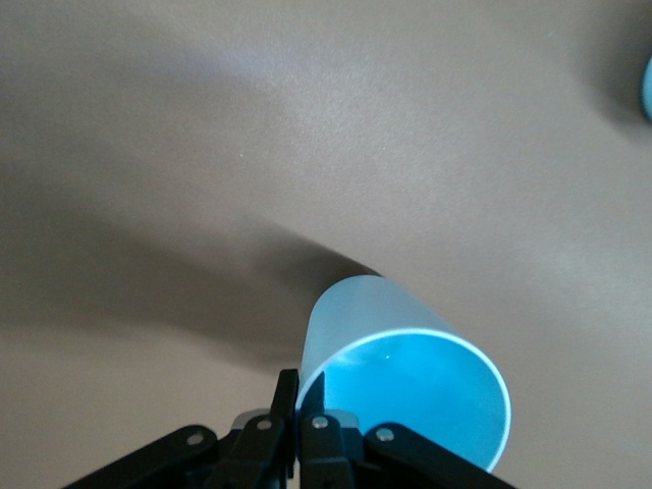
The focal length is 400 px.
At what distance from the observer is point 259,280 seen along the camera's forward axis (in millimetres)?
186

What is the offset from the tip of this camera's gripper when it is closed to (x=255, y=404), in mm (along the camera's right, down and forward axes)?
(-29, 26, 47)

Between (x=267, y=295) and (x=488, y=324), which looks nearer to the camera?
(x=267, y=295)

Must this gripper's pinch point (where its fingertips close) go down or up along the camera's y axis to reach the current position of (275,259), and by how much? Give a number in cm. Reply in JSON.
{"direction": "up", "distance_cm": 5.4}

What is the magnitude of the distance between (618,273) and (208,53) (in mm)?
255

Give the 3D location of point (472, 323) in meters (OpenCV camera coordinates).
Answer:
(0.082, 0.044, 0.224)

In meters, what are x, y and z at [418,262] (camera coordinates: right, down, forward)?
(0.046, 0.008, 0.202)

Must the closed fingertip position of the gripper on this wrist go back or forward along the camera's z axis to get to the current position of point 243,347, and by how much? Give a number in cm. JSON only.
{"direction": "forward", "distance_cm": 3.3}

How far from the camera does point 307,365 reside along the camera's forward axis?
138 millimetres

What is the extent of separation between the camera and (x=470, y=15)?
0.542 ft

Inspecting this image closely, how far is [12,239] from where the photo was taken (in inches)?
6.14

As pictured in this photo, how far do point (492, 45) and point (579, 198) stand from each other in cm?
9.7

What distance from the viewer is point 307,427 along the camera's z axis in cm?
11.5

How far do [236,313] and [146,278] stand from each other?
44 millimetres

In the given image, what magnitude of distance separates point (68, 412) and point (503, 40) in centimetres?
26.5

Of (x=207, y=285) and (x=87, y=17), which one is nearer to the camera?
(x=87, y=17)

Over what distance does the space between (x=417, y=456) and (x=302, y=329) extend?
10.9cm

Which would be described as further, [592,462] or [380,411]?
[592,462]

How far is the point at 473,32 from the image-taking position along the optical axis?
168 mm

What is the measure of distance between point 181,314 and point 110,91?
0.098 meters

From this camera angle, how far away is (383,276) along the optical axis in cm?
20.1

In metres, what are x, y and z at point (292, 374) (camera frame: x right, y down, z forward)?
(-0.014, 0.050, 0.153)

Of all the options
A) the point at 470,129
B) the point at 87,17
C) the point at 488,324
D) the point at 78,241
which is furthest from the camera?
the point at 488,324

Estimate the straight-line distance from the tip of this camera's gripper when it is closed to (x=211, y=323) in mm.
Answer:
56

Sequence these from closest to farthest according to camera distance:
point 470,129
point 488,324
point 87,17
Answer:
point 87,17 → point 470,129 → point 488,324

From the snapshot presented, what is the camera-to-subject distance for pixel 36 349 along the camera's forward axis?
0.173 meters

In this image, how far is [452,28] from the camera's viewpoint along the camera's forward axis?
0.543 ft
